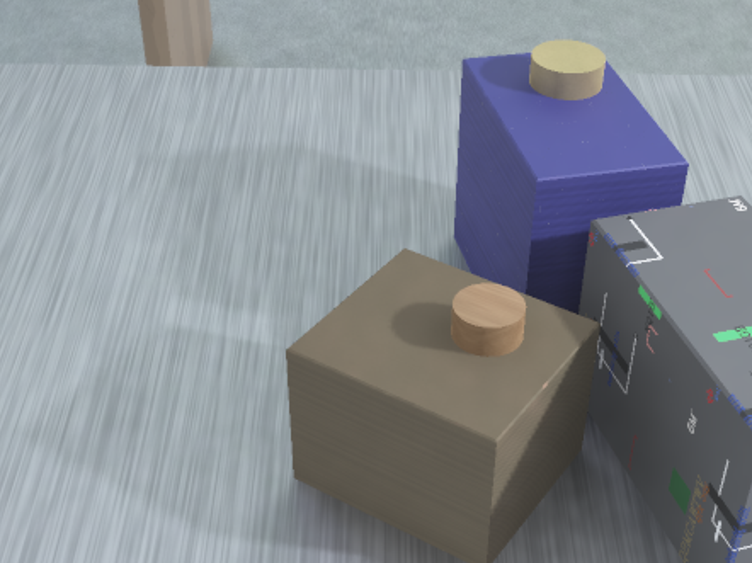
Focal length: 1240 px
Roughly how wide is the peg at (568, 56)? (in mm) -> 22 millimetres.
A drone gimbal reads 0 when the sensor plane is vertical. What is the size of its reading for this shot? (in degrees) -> 36°.
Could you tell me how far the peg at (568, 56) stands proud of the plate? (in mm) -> 9 millimetres.
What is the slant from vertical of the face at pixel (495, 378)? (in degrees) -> 90°.
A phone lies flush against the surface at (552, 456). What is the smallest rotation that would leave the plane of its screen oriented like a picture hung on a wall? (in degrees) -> 0°.
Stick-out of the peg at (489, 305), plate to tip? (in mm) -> 9 millimetres.
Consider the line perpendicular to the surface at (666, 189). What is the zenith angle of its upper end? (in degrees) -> 90°.
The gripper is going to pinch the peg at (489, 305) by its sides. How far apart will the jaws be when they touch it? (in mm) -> 18 millimetres.
